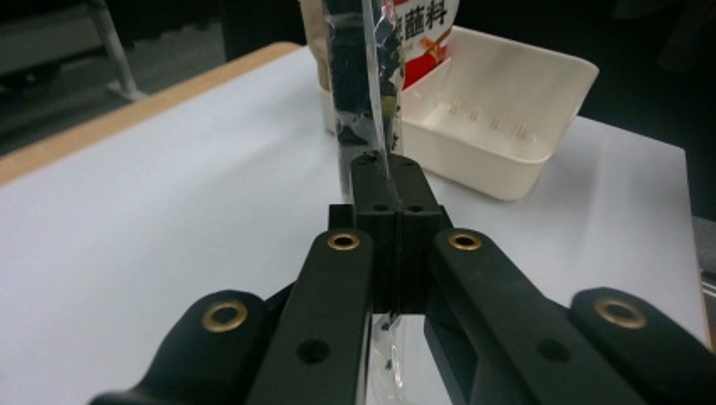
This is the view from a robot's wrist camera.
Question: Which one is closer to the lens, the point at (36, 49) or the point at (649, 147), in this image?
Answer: The point at (649, 147) is the nearer one.

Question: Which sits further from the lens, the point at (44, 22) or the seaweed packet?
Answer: The point at (44, 22) lies farther out.

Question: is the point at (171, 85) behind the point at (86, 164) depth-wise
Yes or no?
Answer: yes

